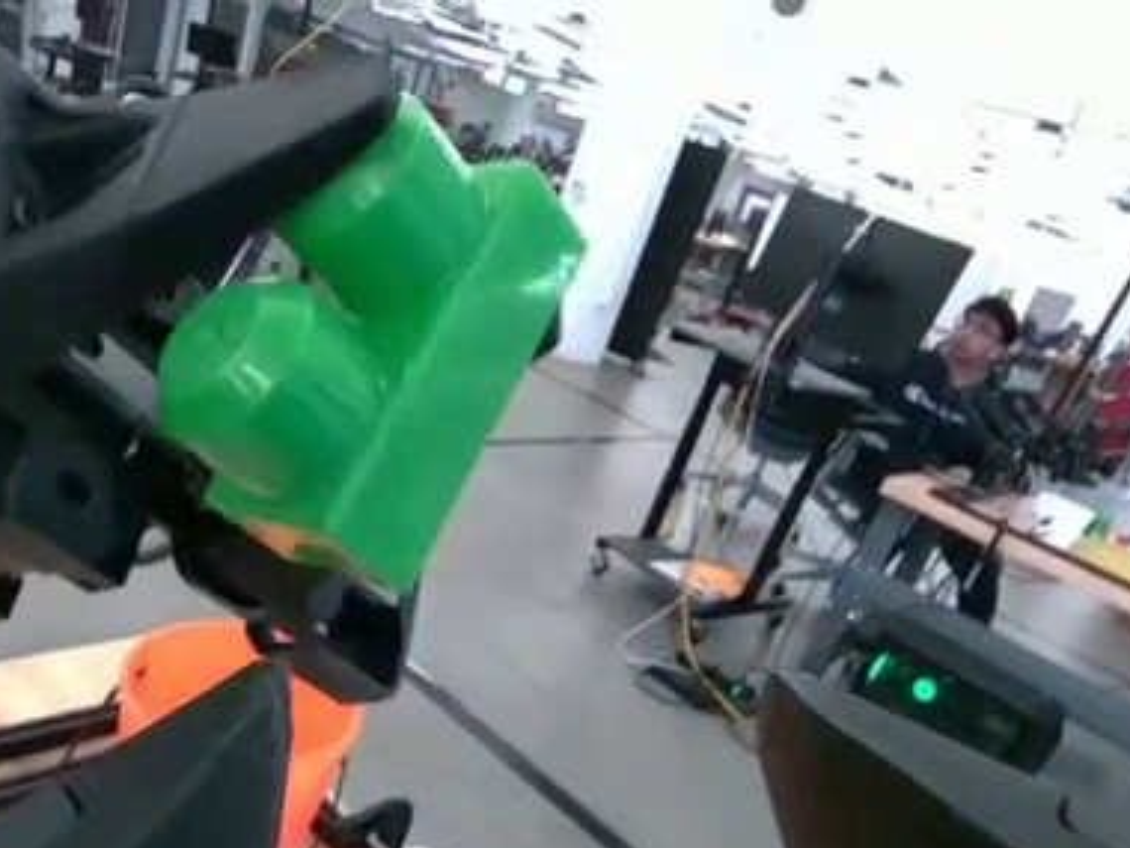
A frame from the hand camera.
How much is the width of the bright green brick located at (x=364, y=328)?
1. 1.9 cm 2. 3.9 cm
2
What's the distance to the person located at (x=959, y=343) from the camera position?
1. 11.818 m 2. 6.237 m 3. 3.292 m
3
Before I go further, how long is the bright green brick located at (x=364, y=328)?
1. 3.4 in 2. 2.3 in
2
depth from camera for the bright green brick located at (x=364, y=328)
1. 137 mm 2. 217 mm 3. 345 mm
1
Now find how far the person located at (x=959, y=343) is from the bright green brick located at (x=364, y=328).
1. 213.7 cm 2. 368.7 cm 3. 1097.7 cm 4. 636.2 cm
2
